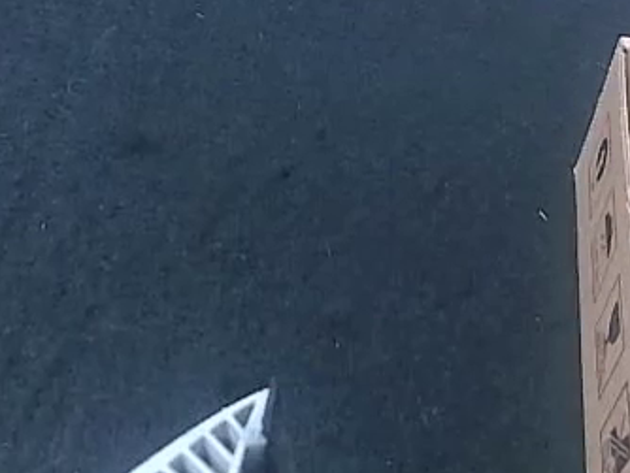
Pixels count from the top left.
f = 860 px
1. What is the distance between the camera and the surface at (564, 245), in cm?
27
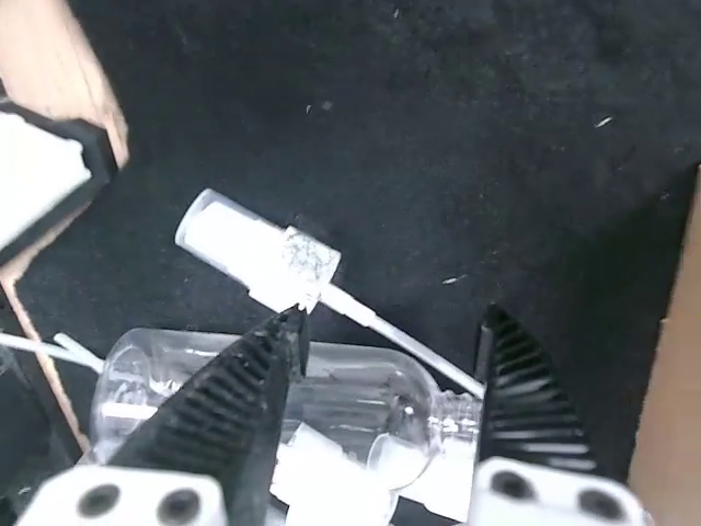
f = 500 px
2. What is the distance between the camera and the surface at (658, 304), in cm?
15
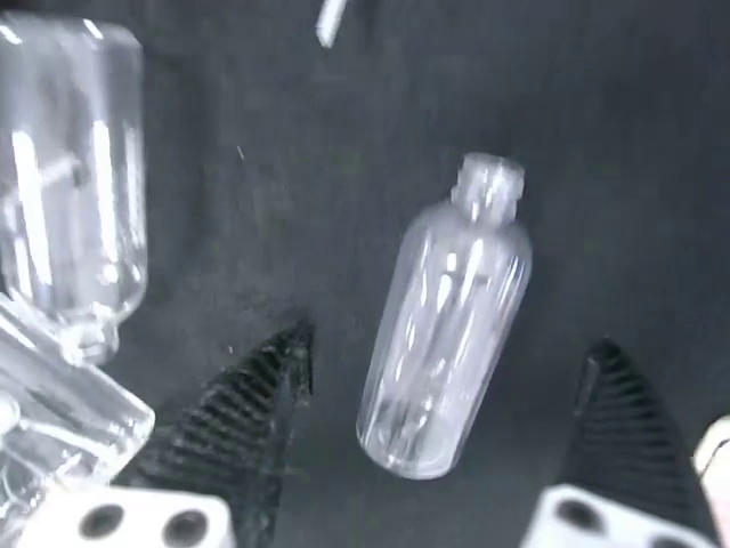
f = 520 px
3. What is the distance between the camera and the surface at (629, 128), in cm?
16
